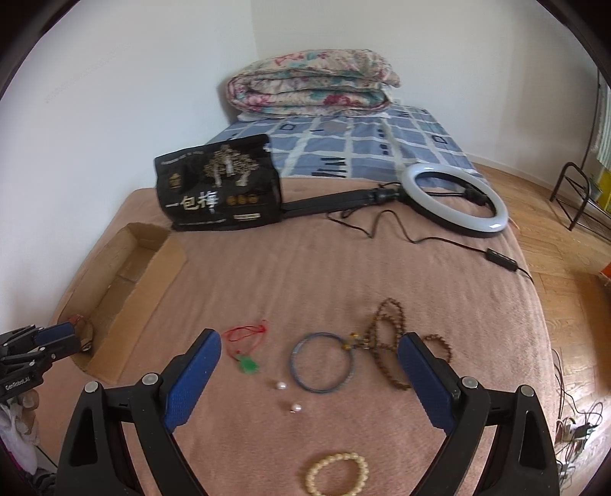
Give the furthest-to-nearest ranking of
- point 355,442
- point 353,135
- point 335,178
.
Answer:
point 353,135, point 335,178, point 355,442

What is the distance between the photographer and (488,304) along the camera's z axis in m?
0.254

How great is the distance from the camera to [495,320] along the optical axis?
237 mm

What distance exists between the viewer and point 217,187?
36.9 cm

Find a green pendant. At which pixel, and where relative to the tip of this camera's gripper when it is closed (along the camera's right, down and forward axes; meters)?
[248, 363], offset (-0.068, 0.076, 0.116)

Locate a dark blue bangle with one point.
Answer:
(321,363)

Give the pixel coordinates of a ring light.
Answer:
(455, 198)

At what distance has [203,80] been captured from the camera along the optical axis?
0.687 m

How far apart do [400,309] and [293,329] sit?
5.18 inches

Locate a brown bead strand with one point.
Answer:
(386,336)

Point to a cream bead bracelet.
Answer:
[336, 473]

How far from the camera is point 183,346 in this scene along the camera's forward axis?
261 mm

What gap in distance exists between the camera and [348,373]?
229mm

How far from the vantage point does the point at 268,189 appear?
13.99 inches

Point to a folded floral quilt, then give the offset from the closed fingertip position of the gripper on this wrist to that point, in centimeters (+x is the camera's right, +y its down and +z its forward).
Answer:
[313,84], offset (2.5, -78.8, 63.8)

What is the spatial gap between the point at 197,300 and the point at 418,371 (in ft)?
0.989

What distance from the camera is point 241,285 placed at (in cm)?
31.9

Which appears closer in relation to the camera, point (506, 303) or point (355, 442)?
point (355, 442)

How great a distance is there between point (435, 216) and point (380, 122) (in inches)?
26.20

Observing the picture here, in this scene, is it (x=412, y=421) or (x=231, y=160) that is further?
(x=231, y=160)

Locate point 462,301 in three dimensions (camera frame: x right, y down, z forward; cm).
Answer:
(21.0, 5.0, 26.6)

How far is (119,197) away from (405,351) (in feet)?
2.488

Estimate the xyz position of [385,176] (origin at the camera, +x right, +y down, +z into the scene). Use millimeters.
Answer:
(180, -204, 496)
